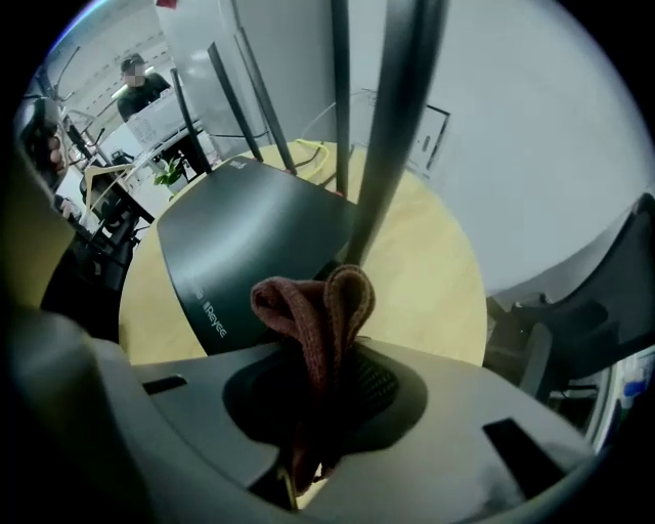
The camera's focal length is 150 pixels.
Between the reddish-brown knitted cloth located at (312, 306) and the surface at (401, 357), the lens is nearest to the surface at (401, 357).
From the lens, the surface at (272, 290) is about 9 cm away.
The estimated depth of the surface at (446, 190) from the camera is 39 cm.
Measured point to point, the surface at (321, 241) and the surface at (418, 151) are 47 cm apart.
